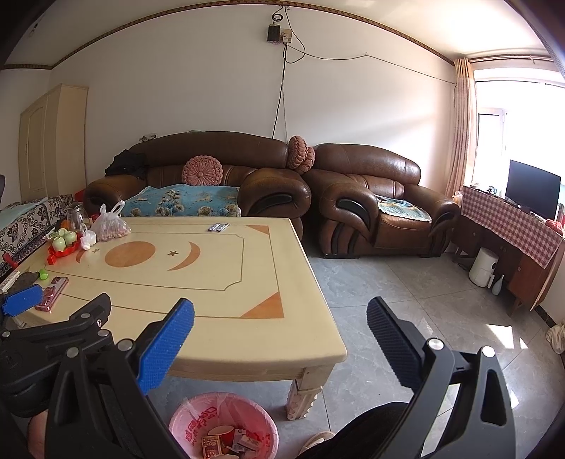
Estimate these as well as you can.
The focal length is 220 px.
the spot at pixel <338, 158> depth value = 1.96 metres.
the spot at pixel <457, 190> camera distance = 2.12 metres.
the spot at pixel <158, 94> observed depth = 1.71 metres.
